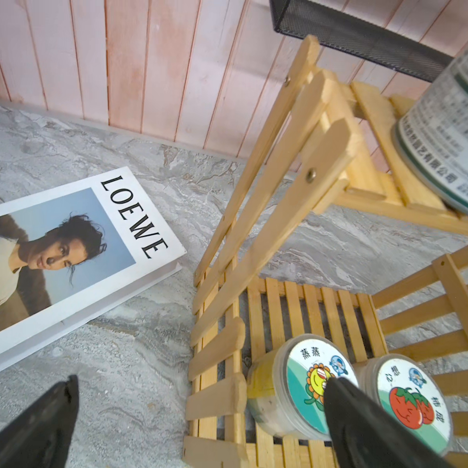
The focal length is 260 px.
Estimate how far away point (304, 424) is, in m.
0.218
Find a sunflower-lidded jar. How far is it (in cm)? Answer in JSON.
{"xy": [286, 379], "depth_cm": 23.0}
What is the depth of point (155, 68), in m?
0.455
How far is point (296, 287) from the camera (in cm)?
38.9
